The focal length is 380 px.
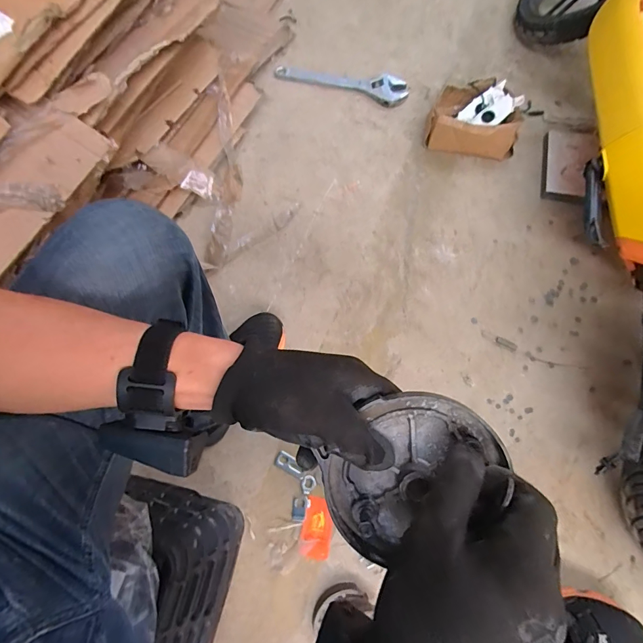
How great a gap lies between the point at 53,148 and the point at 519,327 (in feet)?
2.985

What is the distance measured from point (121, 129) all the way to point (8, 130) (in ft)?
0.636

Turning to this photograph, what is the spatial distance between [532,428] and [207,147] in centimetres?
91.0

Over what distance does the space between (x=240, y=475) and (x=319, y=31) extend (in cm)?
112.6

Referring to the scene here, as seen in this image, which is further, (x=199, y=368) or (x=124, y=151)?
(x=124, y=151)

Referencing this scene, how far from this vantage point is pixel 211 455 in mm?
687

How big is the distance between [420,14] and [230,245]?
0.890m

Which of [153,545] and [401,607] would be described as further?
[153,545]

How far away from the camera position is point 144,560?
0.468 m

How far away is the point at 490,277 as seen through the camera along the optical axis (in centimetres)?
80.1

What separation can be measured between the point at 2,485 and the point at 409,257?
735 mm

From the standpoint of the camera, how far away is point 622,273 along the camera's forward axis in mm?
798

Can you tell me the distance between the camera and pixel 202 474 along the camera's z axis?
680mm

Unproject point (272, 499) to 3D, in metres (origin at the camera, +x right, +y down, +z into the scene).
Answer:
(-0.086, 0.314, 0.667)

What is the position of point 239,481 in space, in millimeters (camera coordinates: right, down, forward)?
(-147, 286, 678)

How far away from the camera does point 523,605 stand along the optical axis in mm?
176

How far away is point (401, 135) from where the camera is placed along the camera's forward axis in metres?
0.945

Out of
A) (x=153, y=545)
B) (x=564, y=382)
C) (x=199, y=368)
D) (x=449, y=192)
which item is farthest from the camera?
(x=449, y=192)

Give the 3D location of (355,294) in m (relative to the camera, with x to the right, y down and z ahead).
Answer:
(0.072, -0.055, 0.787)

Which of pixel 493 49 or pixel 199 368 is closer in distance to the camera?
pixel 199 368

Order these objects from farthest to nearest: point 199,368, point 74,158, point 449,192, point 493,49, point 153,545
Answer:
point 493,49, point 449,192, point 74,158, point 153,545, point 199,368

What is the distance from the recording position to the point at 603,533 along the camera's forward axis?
2.100 ft

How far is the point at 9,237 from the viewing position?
62.3 centimetres
